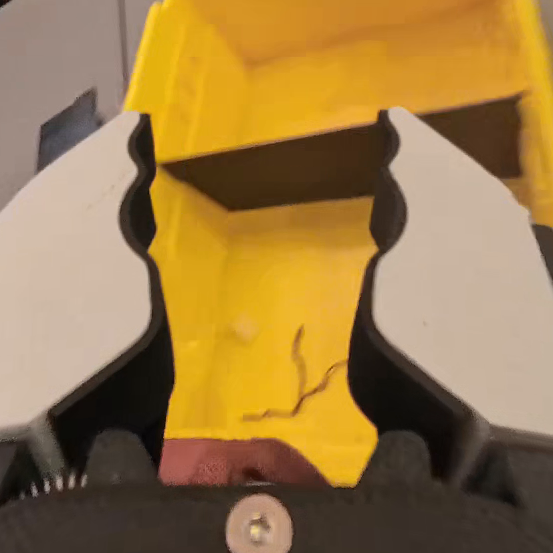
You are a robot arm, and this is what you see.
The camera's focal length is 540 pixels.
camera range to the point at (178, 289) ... 315 mm.
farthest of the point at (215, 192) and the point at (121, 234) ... The point at (215, 192).
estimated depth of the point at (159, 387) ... 81 mm.
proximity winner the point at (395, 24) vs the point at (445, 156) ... The point at (445, 156).
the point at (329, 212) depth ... 327 mm.
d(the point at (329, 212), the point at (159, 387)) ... 258 mm.
